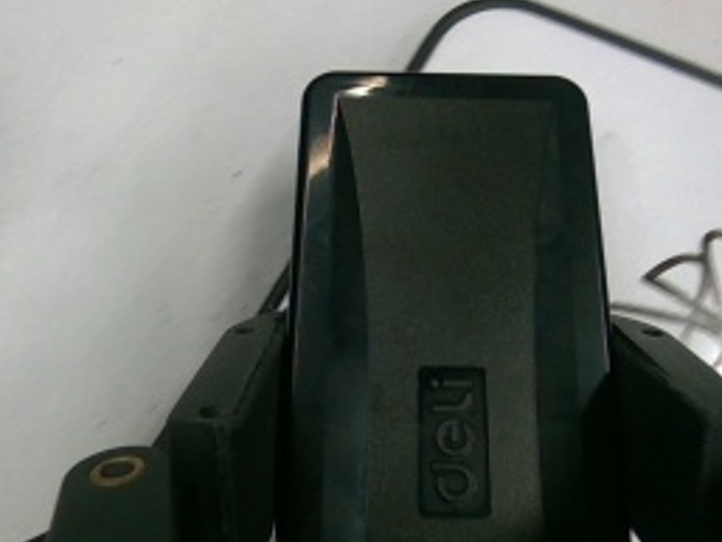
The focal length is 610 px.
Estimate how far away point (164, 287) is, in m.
0.13
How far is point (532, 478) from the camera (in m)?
0.08
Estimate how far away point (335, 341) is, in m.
0.08
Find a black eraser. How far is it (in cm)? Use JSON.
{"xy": [445, 374], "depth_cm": 8.1}
